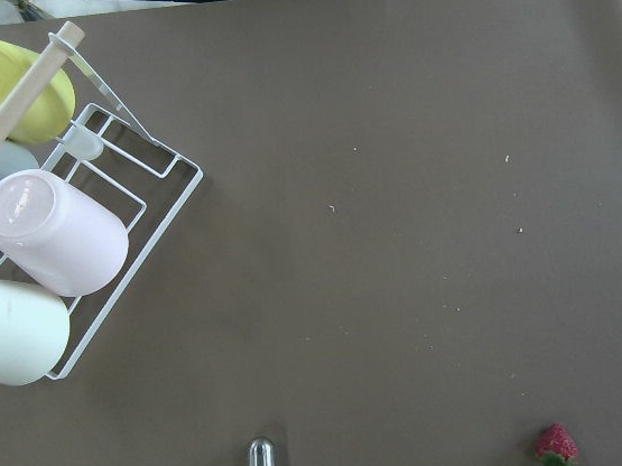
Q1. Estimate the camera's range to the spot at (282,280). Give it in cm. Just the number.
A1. 47.9

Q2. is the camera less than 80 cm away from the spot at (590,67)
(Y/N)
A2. Y

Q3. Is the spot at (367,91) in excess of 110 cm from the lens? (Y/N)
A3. N

